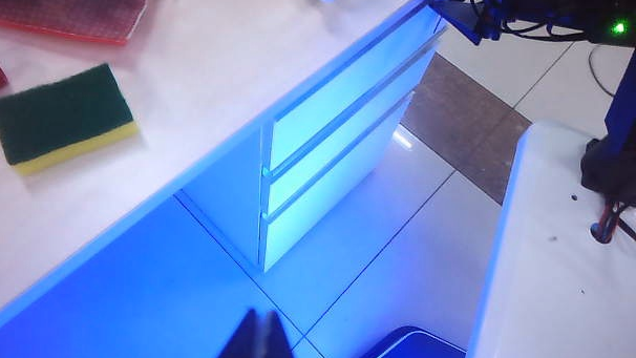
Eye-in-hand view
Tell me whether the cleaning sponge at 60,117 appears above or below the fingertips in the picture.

Above.

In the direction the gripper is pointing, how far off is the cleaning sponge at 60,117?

Around 29.6 centimeters.

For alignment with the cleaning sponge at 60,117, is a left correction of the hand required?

Yes.

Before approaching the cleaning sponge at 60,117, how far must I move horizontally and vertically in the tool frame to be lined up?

Left: 20.7 centimeters, down: 11.2 centimeters.

